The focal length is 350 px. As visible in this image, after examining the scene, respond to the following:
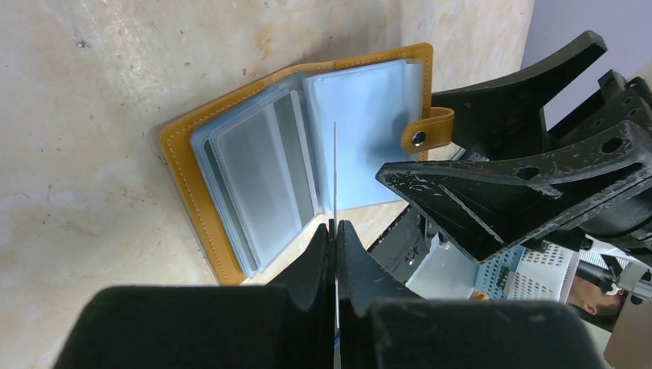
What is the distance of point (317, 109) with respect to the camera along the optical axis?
18.6cm

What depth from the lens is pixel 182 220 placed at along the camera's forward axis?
162mm

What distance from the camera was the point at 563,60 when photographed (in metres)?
0.199

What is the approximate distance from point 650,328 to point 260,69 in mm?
1100

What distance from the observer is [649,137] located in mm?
137

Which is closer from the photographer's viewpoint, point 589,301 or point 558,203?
point 558,203

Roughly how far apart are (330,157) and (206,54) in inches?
3.54

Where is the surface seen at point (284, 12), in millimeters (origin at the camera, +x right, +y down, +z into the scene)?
(-20, -83, 168)

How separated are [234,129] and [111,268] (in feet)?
0.252

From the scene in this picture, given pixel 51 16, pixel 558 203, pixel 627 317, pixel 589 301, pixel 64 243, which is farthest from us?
pixel 589 301

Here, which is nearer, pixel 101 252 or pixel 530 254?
pixel 101 252

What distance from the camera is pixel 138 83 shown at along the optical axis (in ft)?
0.422

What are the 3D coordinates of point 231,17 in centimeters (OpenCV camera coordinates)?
(-4.0, -7.1, 14.8)

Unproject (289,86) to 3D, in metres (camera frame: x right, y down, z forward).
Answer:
(-0.018, -0.049, 0.175)

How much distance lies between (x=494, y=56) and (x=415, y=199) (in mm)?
336

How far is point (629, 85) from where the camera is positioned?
17.9 centimetres

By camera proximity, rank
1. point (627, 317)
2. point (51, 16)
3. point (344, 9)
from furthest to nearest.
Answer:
point (627, 317), point (344, 9), point (51, 16)

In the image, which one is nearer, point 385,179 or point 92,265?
point 92,265

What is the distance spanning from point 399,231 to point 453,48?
0.193 m

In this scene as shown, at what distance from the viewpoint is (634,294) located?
834 mm

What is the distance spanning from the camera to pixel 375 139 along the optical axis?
206 millimetres

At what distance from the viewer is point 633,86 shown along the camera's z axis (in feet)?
0.579

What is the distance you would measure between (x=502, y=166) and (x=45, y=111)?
18.5cm
